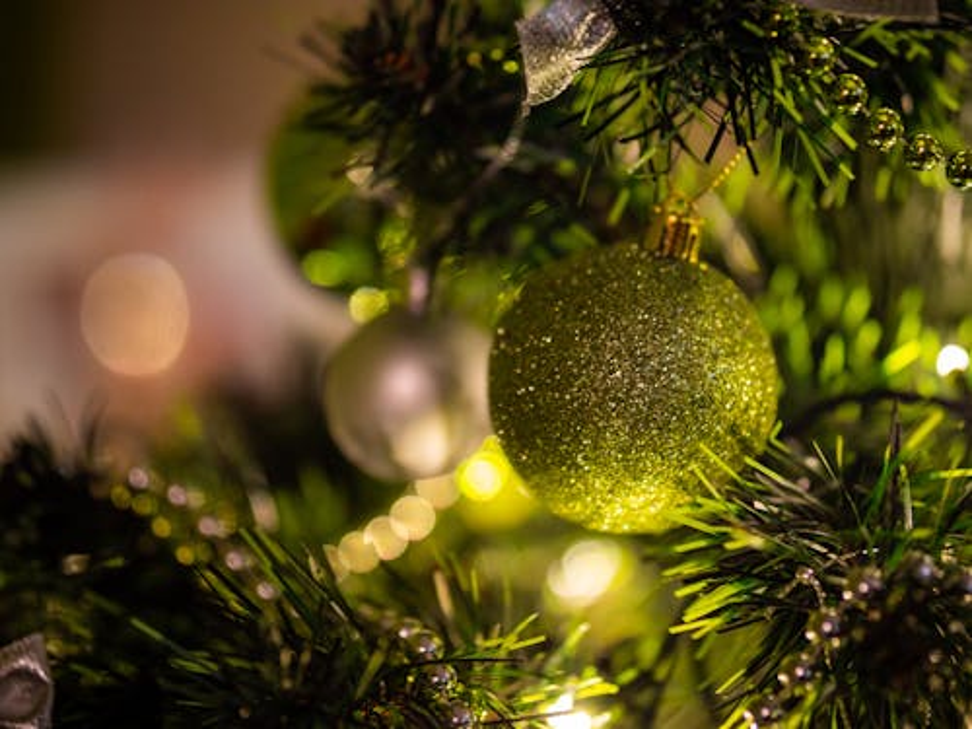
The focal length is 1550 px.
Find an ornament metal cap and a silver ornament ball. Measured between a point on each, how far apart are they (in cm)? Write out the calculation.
Ornament metal cap: pixel (675, 230), depth ≈ 30.8 cm
Silver ornament ball: pixel (409, 395), depth ≈ 37.2 cm
Gap in the image plane ≈ 6.6 cm
Depth gap = 37.2 − 30.8 = 6.4 cm
Straight-line distance = √(gap in the image plane² + depth gap²) = √(6.6² + 6.4²) = 9.2 cm
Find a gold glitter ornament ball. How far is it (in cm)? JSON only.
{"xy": [628, 385], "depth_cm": 29.2}
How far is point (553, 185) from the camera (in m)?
0.358
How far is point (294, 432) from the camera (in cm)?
46.9
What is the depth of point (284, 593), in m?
0.301
